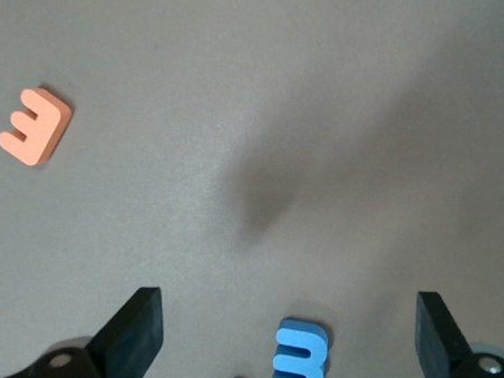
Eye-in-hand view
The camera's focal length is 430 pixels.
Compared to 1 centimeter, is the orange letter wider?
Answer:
yes
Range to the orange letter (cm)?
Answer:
18.7 centimeters
